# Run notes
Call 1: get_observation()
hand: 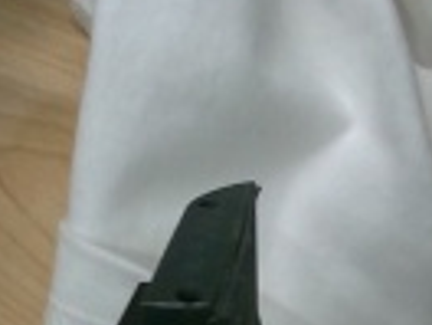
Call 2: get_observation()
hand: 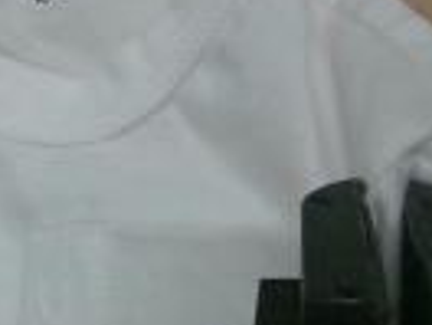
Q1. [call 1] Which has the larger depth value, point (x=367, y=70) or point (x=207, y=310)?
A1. Point (x=367, y=70).

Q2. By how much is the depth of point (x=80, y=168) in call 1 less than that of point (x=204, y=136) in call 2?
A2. 3.0 centimeters.

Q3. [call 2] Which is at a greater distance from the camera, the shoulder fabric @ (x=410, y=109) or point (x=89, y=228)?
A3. Point (x=89, y=228).

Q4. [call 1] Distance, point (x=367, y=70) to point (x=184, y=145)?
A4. 3.7 centimeters.

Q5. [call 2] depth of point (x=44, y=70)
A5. 16.9 centimeters.

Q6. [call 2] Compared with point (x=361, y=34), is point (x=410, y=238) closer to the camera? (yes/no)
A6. Yes.

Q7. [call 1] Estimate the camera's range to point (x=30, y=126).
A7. 18.0 centimeters.

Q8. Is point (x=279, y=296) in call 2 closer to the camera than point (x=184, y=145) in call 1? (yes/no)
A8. Yes.

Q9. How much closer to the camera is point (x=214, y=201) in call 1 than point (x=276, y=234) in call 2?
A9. 3.9 centimeters.

